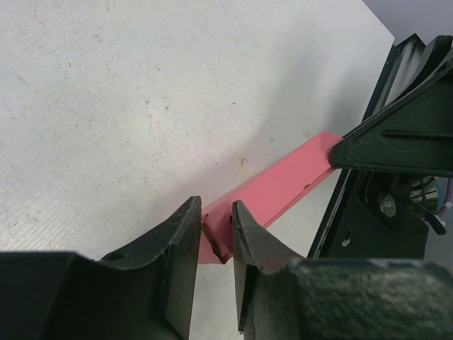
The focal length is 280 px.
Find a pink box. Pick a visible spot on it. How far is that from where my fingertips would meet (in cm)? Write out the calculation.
Where the fingertips would meet: at (215, 205), depth ≈ 14.9 cm
Pink box: at (283, 185), depth ≈ 17.1 cm
Forward = object depth - fingertip depth = 17.1 - 14.9 = 2.2 cm
Right of the fingertips ≈ 4.1 cm
Down from the fingertips ≈ -0.9 cm
Straight-line distance = √(forward² + right² + down²) = √(2.2² + 4.1² + (-0.9)²) = 4.7 cm
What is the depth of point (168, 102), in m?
0.246
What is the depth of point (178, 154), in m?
0.236
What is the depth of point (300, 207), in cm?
27.9
